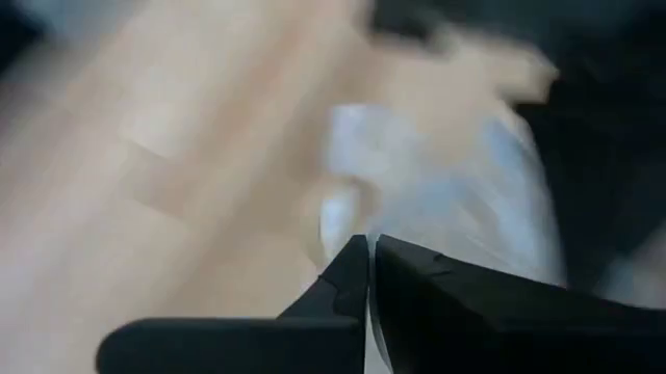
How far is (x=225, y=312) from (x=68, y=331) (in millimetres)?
88

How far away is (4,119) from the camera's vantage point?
0.24 meters

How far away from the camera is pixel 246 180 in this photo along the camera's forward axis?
22.1 centimetres

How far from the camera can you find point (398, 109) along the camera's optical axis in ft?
0.79

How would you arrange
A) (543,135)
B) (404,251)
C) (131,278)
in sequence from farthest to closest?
(131,278) > (543,135) > (404,251)

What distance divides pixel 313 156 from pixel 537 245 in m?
0.15

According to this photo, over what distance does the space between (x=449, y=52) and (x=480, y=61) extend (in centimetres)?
2.4

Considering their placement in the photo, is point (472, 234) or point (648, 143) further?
point (472, 234)

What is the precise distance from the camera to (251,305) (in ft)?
0.63

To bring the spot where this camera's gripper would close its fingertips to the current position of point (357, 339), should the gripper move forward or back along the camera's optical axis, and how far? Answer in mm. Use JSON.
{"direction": "back", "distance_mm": 74}

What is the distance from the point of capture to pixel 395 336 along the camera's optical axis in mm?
77

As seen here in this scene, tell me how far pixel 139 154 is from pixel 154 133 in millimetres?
18

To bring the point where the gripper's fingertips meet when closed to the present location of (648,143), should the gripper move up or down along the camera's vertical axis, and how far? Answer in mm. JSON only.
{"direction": "up", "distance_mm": 31}

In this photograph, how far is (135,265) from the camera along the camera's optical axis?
20.1 centimetres

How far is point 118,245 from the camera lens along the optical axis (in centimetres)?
20.6

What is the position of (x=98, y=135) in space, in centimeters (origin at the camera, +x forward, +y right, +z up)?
(23.4, -16.6, 3.7)

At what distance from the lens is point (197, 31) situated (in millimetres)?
267

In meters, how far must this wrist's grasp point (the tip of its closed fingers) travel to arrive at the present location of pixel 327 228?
0.10

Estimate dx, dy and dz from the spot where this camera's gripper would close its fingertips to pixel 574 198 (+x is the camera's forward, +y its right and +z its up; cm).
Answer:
(0.2, 6.9, 1.5)

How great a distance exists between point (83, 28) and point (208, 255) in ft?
0.72

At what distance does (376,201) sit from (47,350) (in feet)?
0.67

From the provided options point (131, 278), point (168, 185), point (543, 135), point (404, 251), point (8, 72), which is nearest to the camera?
point (404, 251)

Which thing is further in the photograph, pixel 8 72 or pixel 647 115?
pixel 8 72

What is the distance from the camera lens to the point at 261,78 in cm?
25.0

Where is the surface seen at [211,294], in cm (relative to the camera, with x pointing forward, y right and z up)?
(19.5, -7.2, -6.1)

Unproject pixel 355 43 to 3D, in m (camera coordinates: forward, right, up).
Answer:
(0.262, 0.016, 0.114)

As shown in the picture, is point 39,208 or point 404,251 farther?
point 39,208
